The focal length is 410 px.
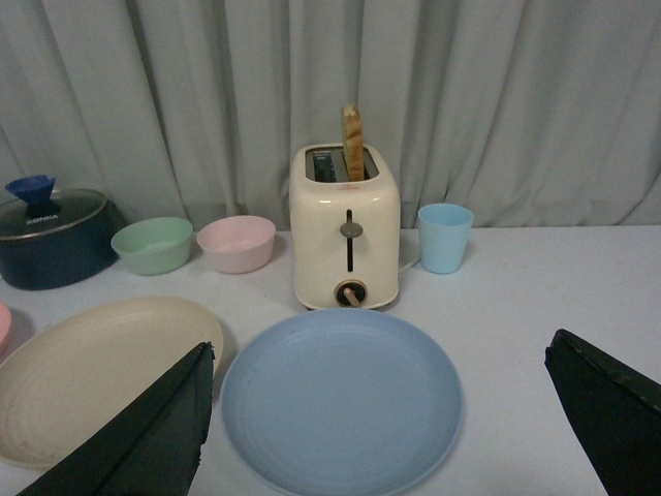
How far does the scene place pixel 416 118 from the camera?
608mm

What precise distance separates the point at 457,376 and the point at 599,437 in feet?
1.082

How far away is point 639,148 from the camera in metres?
0.628

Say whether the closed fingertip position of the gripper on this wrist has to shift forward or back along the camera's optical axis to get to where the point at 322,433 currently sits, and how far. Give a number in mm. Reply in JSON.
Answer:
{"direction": "forward", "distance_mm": 275}

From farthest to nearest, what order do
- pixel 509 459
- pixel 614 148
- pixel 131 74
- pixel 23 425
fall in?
pixel 614 148
pixel 131 74
pixel 23 425
pixel 509 459

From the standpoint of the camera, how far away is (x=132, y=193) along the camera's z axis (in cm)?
67.1

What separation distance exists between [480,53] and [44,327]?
66.9cm

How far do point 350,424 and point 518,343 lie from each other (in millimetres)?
227

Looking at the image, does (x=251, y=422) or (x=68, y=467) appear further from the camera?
(x=251, y=422)

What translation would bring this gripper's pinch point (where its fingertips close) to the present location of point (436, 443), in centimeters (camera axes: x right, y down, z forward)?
(8.3, 14.2, 25.2)

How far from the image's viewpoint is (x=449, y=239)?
56.5 cm

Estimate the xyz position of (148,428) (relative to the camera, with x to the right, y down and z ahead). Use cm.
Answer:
(-3.2, 3.0, 7.1)

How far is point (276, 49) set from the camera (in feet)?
1.815

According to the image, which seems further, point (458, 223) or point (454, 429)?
point (458, 223)

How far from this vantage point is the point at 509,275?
1.955 feet

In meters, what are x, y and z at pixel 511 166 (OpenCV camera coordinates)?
(0.286, -0.136, 0.647)

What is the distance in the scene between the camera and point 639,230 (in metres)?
0.699

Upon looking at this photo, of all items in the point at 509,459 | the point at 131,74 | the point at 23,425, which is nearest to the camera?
the point at 509,459

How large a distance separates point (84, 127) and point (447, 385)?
2.038 feet

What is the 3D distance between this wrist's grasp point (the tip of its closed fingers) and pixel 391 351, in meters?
0.373

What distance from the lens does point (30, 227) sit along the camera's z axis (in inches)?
22.05

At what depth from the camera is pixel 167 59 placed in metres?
0.567

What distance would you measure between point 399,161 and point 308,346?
12.29 inches

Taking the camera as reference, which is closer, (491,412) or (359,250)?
(491,412)

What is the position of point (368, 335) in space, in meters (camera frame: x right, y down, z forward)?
(0.043, 0.095, 0.478)

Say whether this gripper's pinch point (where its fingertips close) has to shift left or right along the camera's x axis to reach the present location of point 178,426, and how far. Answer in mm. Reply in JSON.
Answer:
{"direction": "left", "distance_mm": 38}

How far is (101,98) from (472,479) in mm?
646
